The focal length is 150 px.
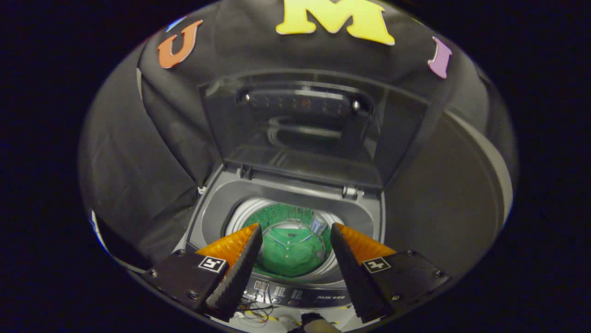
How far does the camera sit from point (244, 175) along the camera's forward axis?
0.879 feet

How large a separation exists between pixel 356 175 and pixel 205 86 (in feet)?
1.04

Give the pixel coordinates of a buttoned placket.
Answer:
[290, 253]

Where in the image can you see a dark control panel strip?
[300, 292]

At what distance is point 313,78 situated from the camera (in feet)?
0.50

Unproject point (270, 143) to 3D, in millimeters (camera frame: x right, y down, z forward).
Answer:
(-50, -47, 248)

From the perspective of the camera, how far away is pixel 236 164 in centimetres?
27.5

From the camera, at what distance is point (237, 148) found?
0.876 ft

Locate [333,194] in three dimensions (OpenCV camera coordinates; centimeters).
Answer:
(5.8, 5.4, 25.1)

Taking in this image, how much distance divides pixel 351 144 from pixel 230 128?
0.678 feet

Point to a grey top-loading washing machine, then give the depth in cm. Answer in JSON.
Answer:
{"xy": [208, 208], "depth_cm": 22.3}

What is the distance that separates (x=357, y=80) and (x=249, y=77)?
14.6 cm

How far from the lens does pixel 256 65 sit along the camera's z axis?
364mm

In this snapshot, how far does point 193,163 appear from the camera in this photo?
2.589 ft

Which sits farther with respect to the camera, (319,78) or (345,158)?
(345,158)

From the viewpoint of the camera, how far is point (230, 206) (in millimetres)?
268

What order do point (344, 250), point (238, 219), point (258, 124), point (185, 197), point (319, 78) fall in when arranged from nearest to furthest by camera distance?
point (344, 250) → point (319, 78) → point (258, 124) → point (238, 219) → point (185, 197)

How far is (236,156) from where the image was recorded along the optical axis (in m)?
0.28

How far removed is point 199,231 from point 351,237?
0.840 feet

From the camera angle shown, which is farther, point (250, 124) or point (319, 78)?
point (250, 124)
